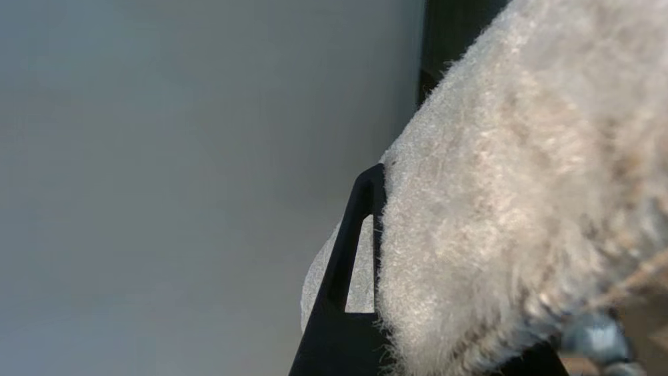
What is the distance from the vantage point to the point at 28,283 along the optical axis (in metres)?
0.209

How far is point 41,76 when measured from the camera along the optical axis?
0.166 meters

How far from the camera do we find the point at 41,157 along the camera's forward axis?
180 mm

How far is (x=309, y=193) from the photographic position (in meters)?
0.284

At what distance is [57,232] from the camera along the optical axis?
0.200 m

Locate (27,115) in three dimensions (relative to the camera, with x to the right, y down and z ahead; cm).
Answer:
(-11.5, -2.7, 17.1)

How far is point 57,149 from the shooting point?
7.15 inches

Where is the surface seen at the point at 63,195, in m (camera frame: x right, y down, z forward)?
(-0.116, 0.003, 0.194)

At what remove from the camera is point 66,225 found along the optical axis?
20.1cm

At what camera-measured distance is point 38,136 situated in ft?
0.575

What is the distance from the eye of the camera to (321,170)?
11.08 inches
